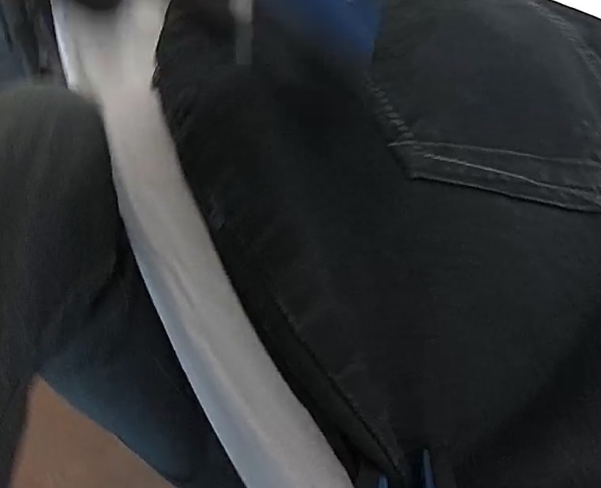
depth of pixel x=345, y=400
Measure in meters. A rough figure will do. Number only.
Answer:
0.13
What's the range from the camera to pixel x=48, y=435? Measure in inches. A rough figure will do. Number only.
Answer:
31
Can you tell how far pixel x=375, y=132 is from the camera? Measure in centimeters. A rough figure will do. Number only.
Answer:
17
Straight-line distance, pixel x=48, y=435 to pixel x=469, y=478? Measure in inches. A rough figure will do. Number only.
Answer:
35
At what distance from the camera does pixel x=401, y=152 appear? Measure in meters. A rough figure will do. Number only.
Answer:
0.17
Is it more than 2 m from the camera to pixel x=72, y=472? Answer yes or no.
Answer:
no
